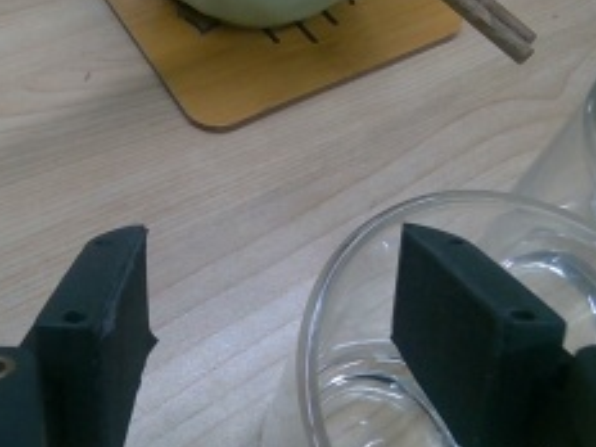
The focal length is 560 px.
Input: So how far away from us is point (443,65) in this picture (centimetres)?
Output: 25.3
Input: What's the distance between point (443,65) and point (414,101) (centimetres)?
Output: 2.7
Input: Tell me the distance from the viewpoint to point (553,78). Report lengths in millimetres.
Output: 262
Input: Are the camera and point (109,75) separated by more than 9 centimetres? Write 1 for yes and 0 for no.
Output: 1
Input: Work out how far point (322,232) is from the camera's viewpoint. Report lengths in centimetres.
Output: 19.9
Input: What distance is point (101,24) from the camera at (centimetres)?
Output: 23.0
